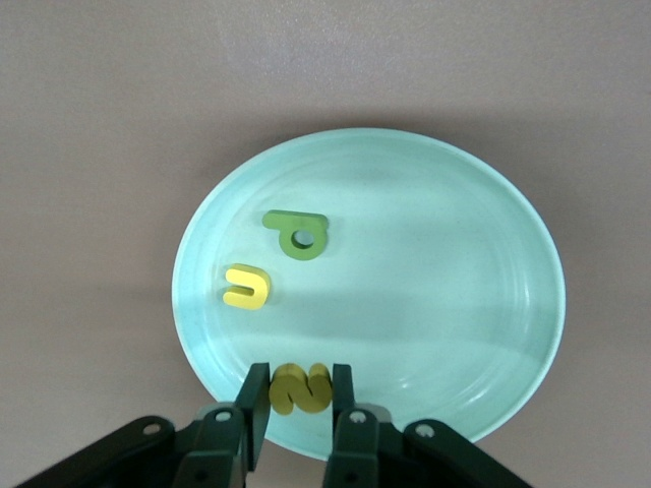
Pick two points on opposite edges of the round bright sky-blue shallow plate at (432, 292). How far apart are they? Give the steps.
Actual size ≈ 18.7 cm
Edges: (180, 244), (563, 306)
Apparent size = √((563 − 180)² + (306 − 244)²) = 388 px
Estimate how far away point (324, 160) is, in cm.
19.0
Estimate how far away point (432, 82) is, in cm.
17.9
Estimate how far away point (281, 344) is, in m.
0.238
